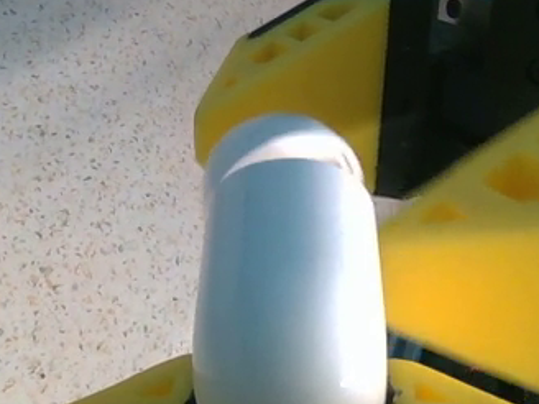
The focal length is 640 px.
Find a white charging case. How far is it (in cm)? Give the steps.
Pixel: (288, 312)
Edge pixels: (194, 335), (386, 335)
Span in pixels = 386 - 194 = 192 px
Real span ~ 2.0 cm
Distance from the camera = focal length * real span / span in pixels = 640 * 2.0 / 192 = 6.7 cm
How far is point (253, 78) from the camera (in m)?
0.154
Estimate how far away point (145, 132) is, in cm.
36.0
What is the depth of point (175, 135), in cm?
37.7
